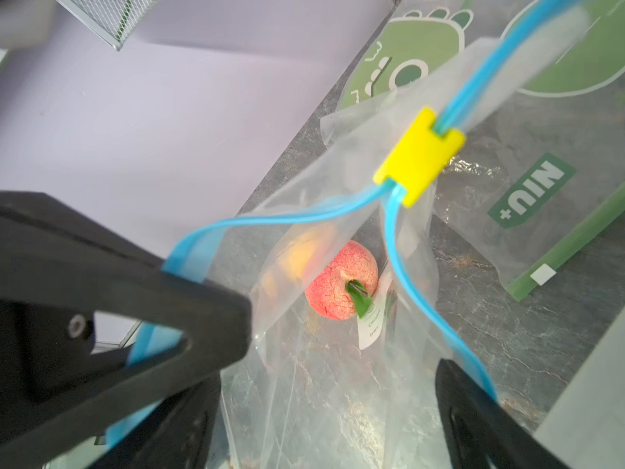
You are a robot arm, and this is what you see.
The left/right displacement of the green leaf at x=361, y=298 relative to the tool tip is 36 millimeters to the right.
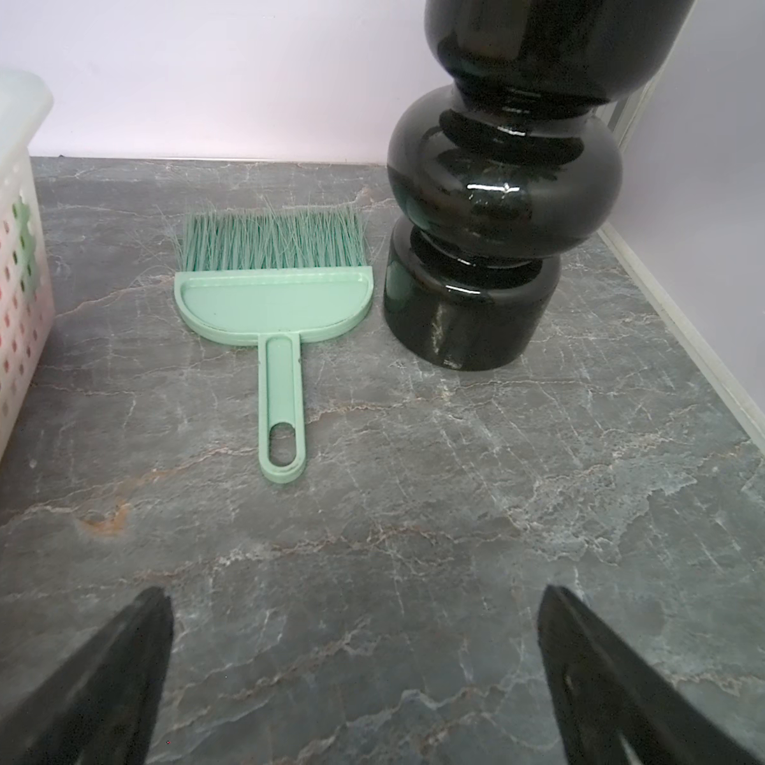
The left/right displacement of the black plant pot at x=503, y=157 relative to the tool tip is 57 millimeters to the right.
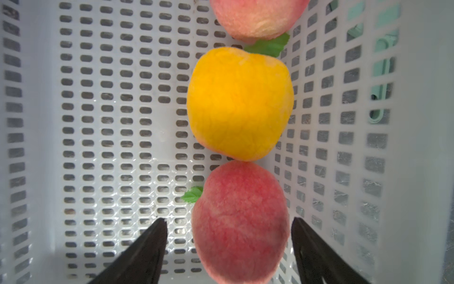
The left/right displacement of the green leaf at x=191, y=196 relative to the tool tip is 34 millimeters to the left.
